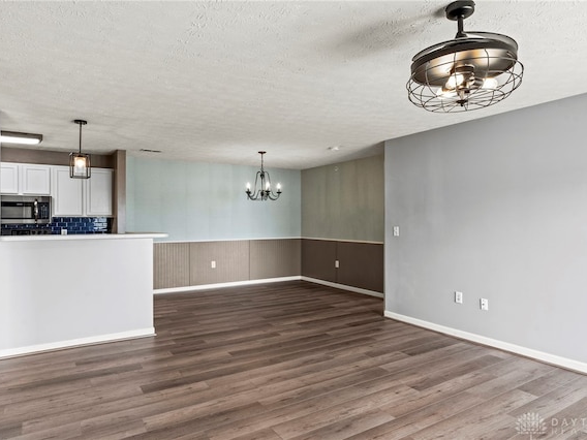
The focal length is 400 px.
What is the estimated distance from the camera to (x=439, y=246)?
188 inches

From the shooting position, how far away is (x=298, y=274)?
29.3ft

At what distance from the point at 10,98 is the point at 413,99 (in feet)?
11.8

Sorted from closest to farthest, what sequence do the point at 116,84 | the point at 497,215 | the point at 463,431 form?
the point at 463,431 < the point at 116,84 < the point at 497,215

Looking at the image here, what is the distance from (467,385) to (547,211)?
178 cm

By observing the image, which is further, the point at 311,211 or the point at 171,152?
the point at 311,211

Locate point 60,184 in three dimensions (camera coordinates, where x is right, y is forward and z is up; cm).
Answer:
(-365, 639, 56)

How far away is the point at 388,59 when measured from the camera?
2736mm

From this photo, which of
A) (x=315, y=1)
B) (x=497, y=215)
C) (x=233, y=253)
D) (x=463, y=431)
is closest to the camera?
(x=315, y=1)

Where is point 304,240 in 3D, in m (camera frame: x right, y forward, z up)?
(0.24, 8.89, -0.44)

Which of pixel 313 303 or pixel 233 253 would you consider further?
pixel 233 253

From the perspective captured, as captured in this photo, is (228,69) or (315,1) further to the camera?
(228,69)

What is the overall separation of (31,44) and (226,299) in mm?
4914

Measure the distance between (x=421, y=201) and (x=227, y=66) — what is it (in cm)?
311

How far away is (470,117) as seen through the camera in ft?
13.9

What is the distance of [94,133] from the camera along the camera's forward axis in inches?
200

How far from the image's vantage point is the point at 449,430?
2552 mm

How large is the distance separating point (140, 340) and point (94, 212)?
2.97 meters

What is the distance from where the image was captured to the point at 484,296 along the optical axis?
14.1ft

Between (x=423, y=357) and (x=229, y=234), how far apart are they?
16.6 feet

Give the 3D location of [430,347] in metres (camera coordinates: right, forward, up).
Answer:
(1.42, 4.18, -1.32)

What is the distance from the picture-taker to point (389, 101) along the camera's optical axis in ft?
12.2

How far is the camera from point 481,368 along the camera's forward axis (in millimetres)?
3597
